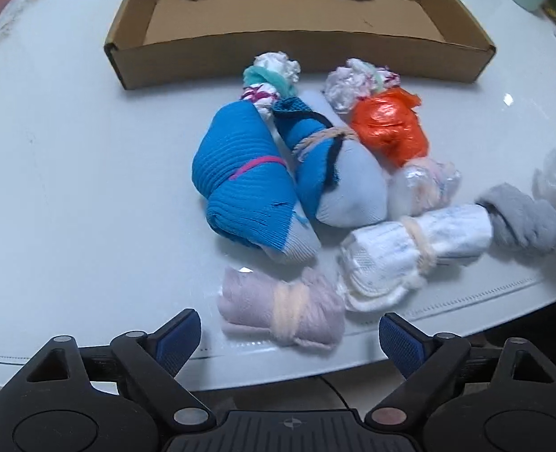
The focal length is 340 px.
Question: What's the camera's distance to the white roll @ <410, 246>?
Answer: 5.9 inches.

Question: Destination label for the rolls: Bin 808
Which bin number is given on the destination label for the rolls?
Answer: Bin 808

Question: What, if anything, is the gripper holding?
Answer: The gripper does not appear to be holding anything.

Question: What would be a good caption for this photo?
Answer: Colorful bundled rolls lie on a white surface near a cardboard tray, with a black gripper in the foreground.

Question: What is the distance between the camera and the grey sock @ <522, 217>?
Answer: 6.4 inches.

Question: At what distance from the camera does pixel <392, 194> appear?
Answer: 6.4 inches.

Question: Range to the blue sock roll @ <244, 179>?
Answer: 5.6 inches.

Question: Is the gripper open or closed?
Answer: Open

